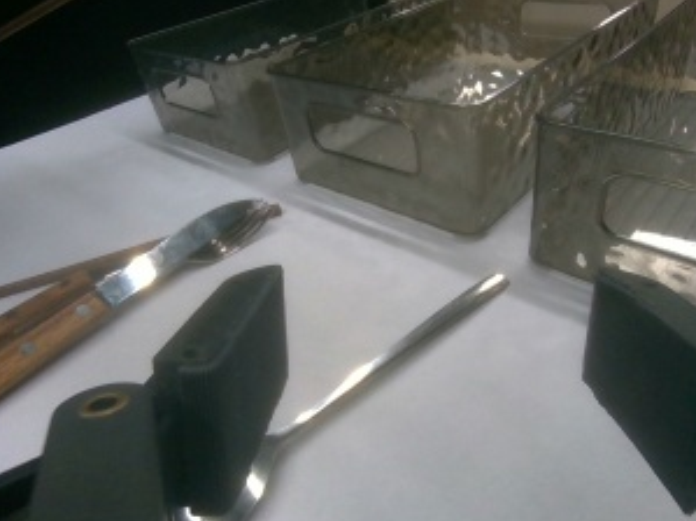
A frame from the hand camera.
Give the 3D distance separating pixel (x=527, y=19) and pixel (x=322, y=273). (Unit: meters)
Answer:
0.325
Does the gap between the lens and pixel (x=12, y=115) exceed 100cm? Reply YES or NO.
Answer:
NO
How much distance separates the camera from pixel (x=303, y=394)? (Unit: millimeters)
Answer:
211
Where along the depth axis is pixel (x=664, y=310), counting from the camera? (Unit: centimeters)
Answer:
7.6
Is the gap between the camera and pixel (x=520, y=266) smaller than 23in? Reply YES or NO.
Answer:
YES
